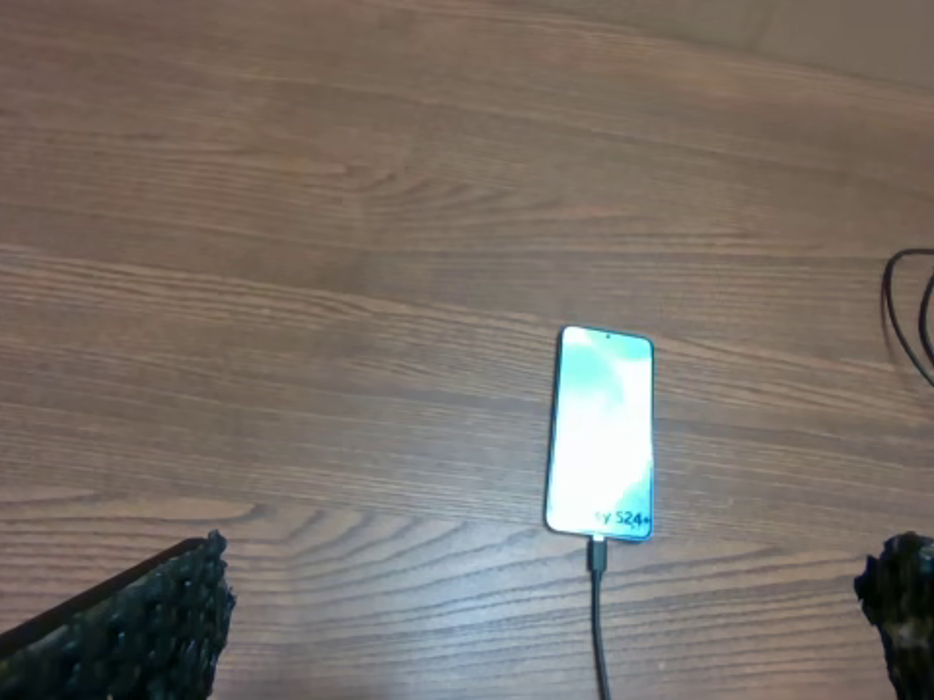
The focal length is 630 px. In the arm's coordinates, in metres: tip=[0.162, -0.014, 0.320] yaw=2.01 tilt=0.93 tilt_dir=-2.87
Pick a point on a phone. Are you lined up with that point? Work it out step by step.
Phone: pixel (600, 477)
Going straight down, the gripper lands at: (409, 636)
Gap right in the picture ~ 0.124 m
Gap up in the picture ~ 0.106 m
Picture right, in the arm's axes = (cos(yaw), sin(yaw)) = (cos(2.01), sin(2.01)) = (-0.425, 0.905)
Picture up, in the arm's axes = (-sin(yaw), cos(yaw)) = (-0.905, -0.425)
Move = gap right * picture right + gap up * picture up = 0.124 * (-0.425, 0.905) + 0.106 * (-0.905, -0.425) = (-0.149, 0.067) m
Target = tip + move = (0.162, -0.014) + (-0.149, 0.067) = (0.013, 0.053) m
Distance to move = sqrt((-0.149)**2 + 0.067**2) = 0.163 m
Lined up (within 0.02 m)? 0.163 >= 0.02, so no
